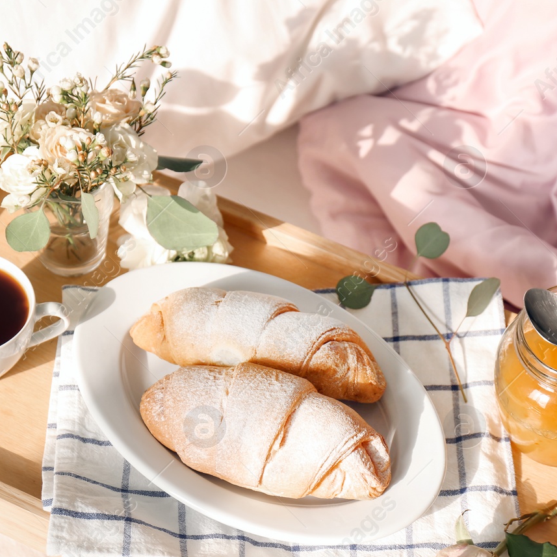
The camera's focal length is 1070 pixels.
Find the distance between the flower bouquet located at (73,163) and the white plate under oval plate located at (226,500). In cm, please. I'd say 23 cm.
How far is the checkered kitchen towel located at (218,548) from where the picture was taken? In cm, please. Its depth is about 69 cm.
Is it point (435,357) or the white plate under oval plate located at (226,500) that's closer to the camera? The white plate under oval plate located at (226,500) is closer to the camera.
Estimate the distance from the camera to the flower bouquet located at (73,163). In cm, please. About 67 cm from the camera.
Depth reading at the second croissant located at (260,340)? In cm, please. It's 71 cm away.
Depth reading at point (271,452)? In cm, please. About 66 cm from the camera.
How far is point (296,433) from me, looking through this camera? In cm, please. It's 66 cm away.
Give me the range from the camera to point (97,161). In cm, please. 68 cm or so.
